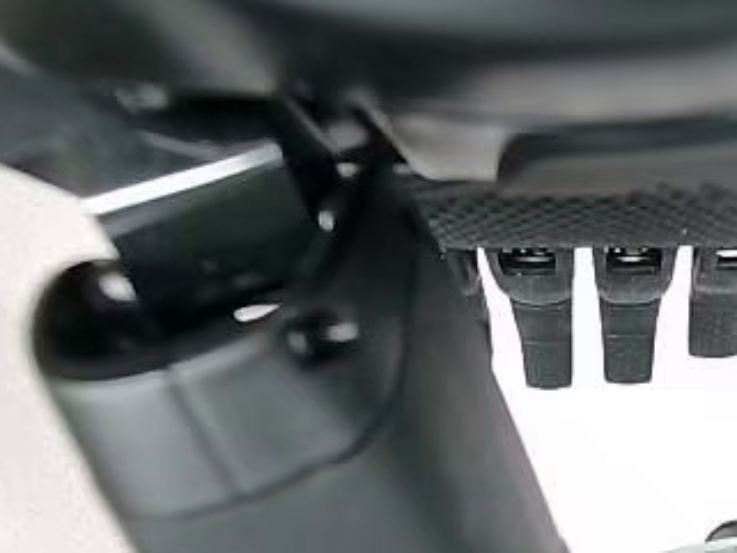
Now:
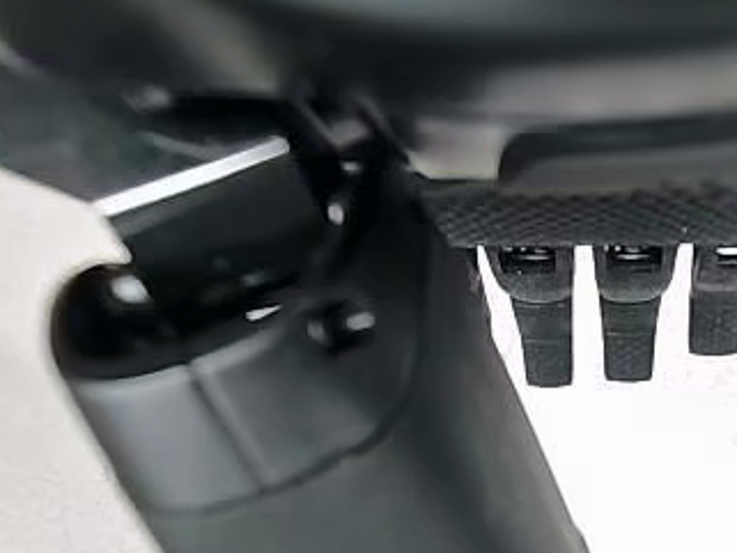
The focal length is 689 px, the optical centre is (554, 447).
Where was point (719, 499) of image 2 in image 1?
[688, 469]
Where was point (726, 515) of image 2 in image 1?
[694, 485]
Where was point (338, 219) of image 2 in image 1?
on the gripper
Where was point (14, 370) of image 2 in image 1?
[18, 331]
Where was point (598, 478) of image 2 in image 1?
[573, 447]
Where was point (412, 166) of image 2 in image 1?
on the gripper
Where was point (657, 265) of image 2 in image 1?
on the gripper
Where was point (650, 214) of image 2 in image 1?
on the gripper
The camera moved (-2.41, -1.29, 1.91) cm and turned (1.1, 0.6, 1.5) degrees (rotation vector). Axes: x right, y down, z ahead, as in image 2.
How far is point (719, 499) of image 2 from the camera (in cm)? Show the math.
In image 1: (688, 469)
Lens distortion: small
Without the rotation = (688, 469) rotated by (-1.1, -0.6, -1.5) degrees = (681, 479)
Disparity in x = 681 - 719 = -38 px
Pixels from centre = 681 - 554 = 127 px
Depth = (focal length × move right - pixels from centre × move ahead) / disparity = (689 × (-2.41) - 127 × 1.91) / (-38) = (-1660.49 - 242.57) / (-38) = -1903.06 / (-38) = 50.1 cm
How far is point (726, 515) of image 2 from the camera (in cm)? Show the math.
In image 1: (694, 485)
Lens distortion: small
Without the rotation = (694, 485) rotated by (-1.1, -0.6, -1.5) degrees = (688, 495)
Disparity in x = 688 - 726 = -38 px
Pixels from centre = 688 - 554 = 134 px
Depth = (focal length × move right - pixels from centre × move ahead) / disparity = (689 × (-2.41) - 134 × 1.91) / (-38) = (-1660.49 - 255.94) / (-38) = -1916.43 / (-38) = 50.4 cm
